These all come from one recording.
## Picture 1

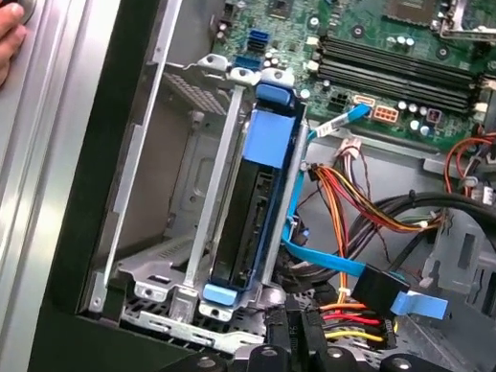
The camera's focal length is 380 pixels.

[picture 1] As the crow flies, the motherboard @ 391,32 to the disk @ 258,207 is 22.6 centimeters.
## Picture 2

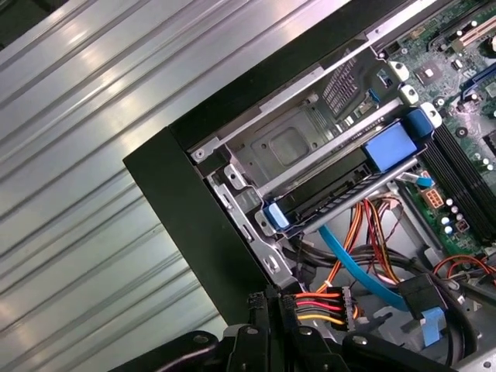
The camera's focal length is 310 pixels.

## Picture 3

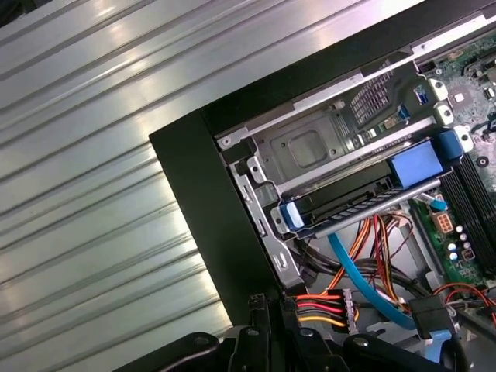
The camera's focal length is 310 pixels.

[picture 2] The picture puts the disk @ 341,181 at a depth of 19.7 centimeters.
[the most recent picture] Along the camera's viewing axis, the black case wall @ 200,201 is 18.3 centimeters out.
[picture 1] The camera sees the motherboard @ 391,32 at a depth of 32.2 centimeters.
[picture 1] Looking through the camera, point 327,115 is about 32.9 centimeters away.
